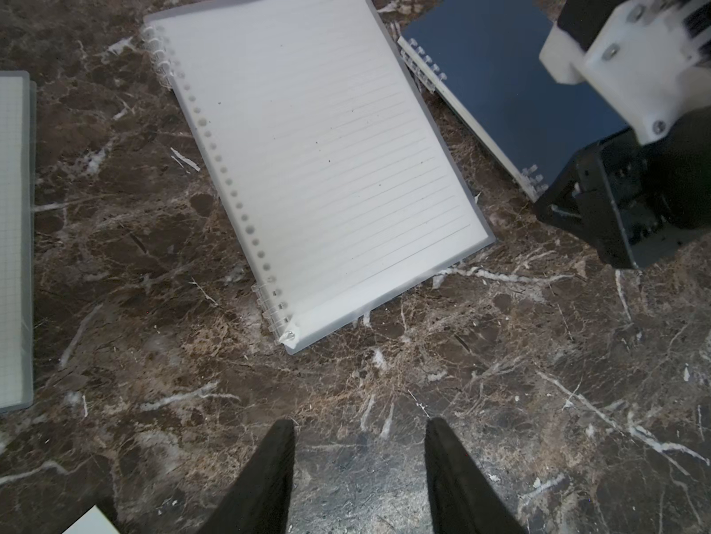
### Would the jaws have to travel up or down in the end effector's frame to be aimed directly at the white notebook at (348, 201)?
up

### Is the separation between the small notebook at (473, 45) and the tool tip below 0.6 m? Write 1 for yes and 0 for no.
1

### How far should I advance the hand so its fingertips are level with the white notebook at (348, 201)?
17.4 cm

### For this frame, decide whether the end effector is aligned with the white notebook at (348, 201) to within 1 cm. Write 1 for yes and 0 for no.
0

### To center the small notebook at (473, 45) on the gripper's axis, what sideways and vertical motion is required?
right 10.6 cm, up 13.3 cm

